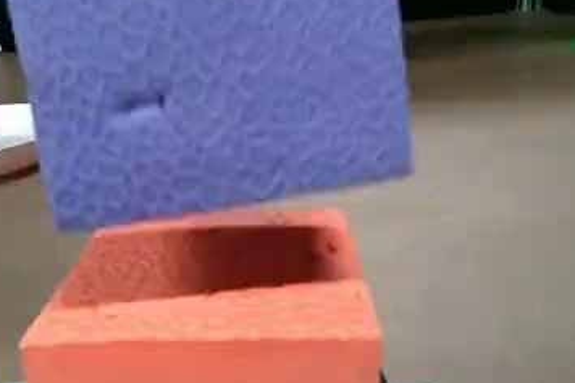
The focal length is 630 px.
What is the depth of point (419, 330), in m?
0.212
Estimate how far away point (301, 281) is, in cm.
11.4
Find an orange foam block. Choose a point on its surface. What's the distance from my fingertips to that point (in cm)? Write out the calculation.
Where the fingertips would meet: at (229, 346), depth ≈ 15.6 cm
Orange foam block: at (204, 353), depth ≈ 9.6 cm
Ahead = object depth - fingertip depth = 9.6 - 15.6 = -6.0 cm
Right of the fingertips ≈ -0.1 cm
Down from the fingertips ≈ -1.8 cm
Straight-line distance = √(ahead² + right² + down²) = √((-6.0)² + (-0.1)² + (-1.8)²) = 6.3 cm
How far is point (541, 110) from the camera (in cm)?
49.3
